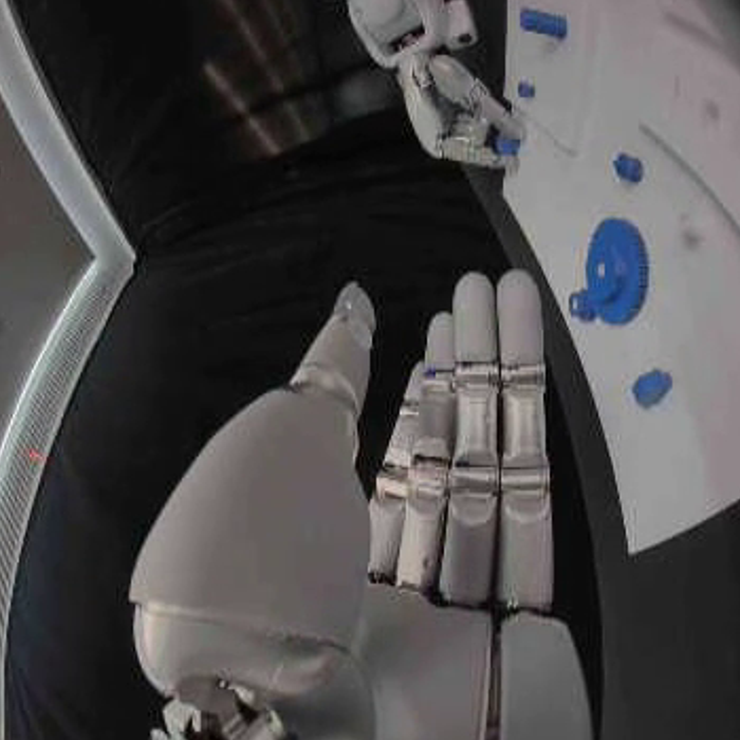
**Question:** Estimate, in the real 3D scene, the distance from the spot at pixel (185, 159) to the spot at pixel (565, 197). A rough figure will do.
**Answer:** Somewhere around 1425 millimetres.

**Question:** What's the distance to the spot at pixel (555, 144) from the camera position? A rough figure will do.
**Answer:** Looks like 209 millimetres.

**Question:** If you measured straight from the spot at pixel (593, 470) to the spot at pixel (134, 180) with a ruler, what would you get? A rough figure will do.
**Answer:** Looks like 1691 millimetres.

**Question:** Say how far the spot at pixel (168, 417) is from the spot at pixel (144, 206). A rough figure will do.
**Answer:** Close to 965 millimetres.

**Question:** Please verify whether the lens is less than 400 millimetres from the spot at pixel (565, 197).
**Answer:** yep

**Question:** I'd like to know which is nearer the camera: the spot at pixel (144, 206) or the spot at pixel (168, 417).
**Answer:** I'd say the spot at pixel (168, 417).

